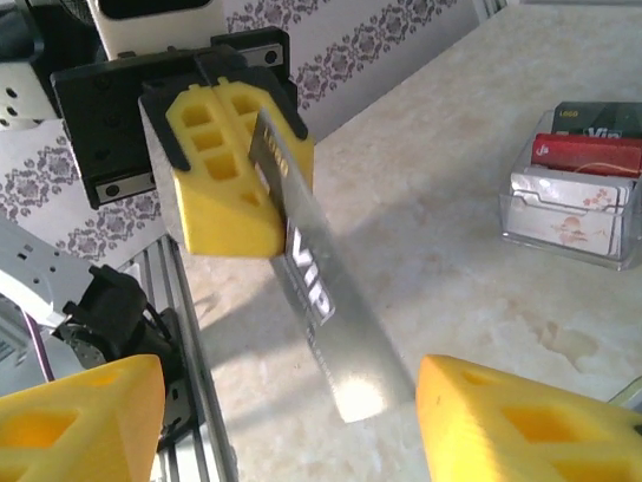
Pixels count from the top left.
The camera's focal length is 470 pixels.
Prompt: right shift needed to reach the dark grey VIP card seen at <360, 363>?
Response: Yes.

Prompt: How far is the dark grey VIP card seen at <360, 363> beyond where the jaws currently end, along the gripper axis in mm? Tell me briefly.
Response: 20 millimetres along the approach axis.

